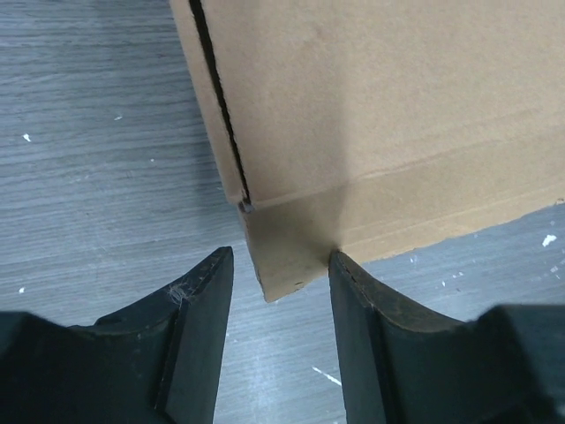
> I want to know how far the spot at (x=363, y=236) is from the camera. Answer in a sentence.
In this image, the depth of the spot at (x=363, y=236) is roughly 13.8 centimetres.
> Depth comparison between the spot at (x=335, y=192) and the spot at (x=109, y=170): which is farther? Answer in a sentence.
Depth comparison of the spot at (x=335, y=192) and the spot at (x=109, y=170): the farther is the spot at (x=109, y=170).
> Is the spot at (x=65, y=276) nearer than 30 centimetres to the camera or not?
yes
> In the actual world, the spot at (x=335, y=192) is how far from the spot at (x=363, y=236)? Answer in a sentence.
The spot at (x=335, y=192) and the spot at (x=363, y=236) are 2.7 centimetres apart.
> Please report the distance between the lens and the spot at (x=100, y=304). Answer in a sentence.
From the lens, the spot at (x=100, y=304) is about 17.4 centimetres away.
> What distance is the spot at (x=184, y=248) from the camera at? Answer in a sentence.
Looking through the camera, the spot at (x=184, y=248) is about 17.4 centimetres away.
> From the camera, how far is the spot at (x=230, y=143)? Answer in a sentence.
The picture puts the spot at (x=230, y=143) at a depth of 10.4 centimetres.
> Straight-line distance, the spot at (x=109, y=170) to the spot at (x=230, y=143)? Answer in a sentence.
From the spot at (x=109, y=170) to the spot at (x=230, y=143) it is 7.8 centimetres.
